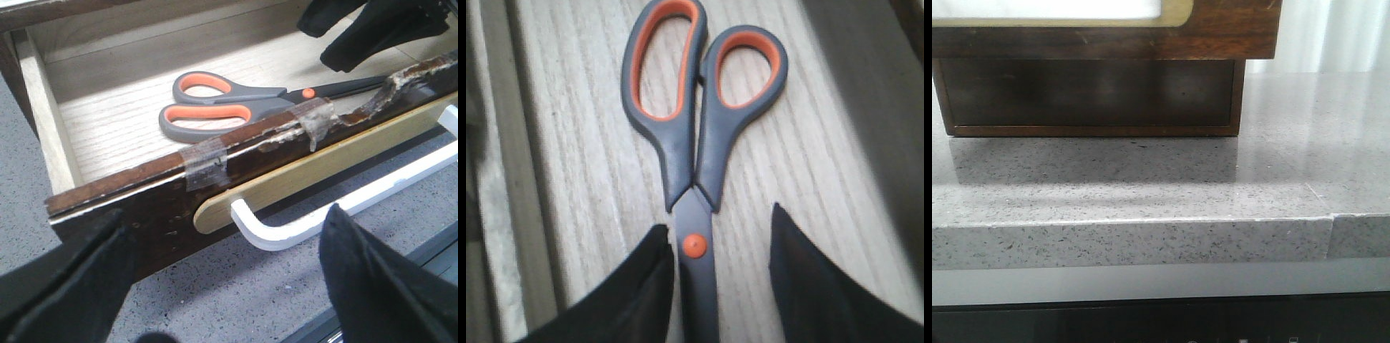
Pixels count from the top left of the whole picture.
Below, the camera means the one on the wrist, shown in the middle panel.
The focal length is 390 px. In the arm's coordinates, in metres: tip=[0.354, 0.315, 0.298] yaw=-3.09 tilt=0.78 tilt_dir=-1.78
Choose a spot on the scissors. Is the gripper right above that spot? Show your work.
Scissors: pixel (678, 139)
Going straight down, the gripper lands at: (696, 266)
Error right in the picture ≈ -0.009 m
Error up in the picture ≈ 0.054 m
Picture right, in the arm's axes = (cos(yaw), sin(yaw)) = (cos(-3.09), sin(-3.09)) = (-0.999, -0.052)
Picture up, in the arm's axes = (-sin(yaw), cos(yaw)) = (0.052, -0.999)
Move = error right × picture right + error up × picture up = -0.009 × (-0.999, -0.052) + 0.054 × (0.052, -0.999) = (0.012, -0.053) m
New position = tip + move = (0.354, 0.315) + (0.012, -0.053) = (0.366, 0.262) m
Distance to move = √(0.012² + (-0.053)²) = 0.054 m
Lined up (within 0.02 m)? 0.054 ≥ 0.02, so no
